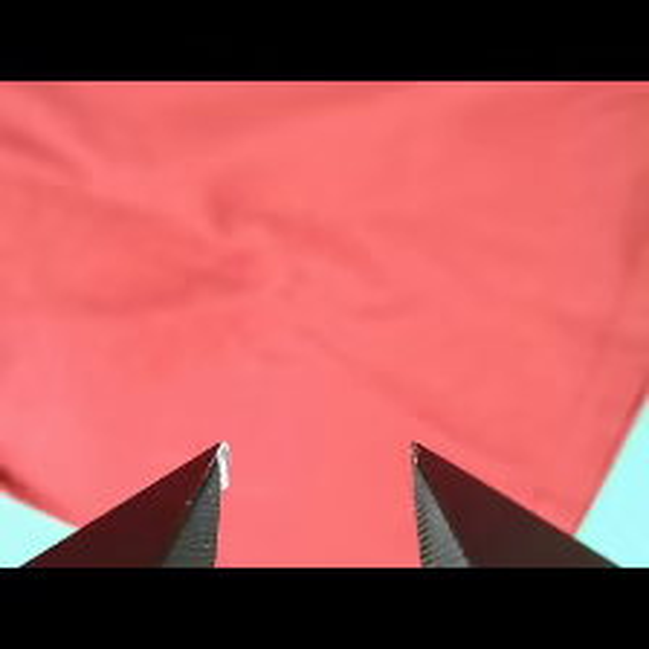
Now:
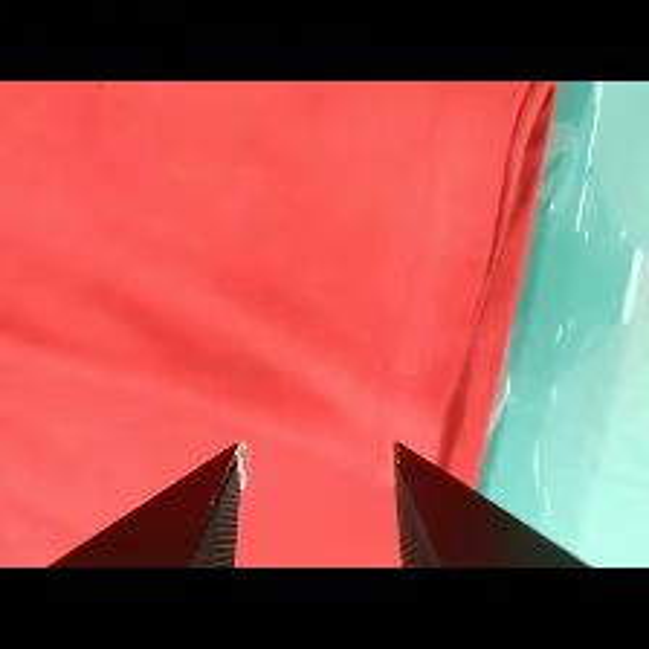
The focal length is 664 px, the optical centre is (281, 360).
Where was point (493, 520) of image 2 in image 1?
on the gripper
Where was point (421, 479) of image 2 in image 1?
on the gripper
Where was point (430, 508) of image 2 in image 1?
on the gripper
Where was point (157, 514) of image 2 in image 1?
on the gripper
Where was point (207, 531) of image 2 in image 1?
on the gripper
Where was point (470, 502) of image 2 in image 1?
on the gripper
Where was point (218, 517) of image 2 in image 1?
on the gripper
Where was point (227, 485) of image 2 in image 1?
on the gripper
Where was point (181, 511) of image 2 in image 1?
on the gripper
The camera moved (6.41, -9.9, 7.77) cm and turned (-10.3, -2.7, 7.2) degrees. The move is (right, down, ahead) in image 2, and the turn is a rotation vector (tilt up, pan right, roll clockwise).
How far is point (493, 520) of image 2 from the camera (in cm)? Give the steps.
Same point in image 1: it moves with the camera, so can't triangulate
Depth by eye ≈ 12.1 cm
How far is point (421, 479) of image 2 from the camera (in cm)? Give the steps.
Same point in image 1: it moves with the camera, so can't triangulate
Depth by eye ≈ 14.3 cm
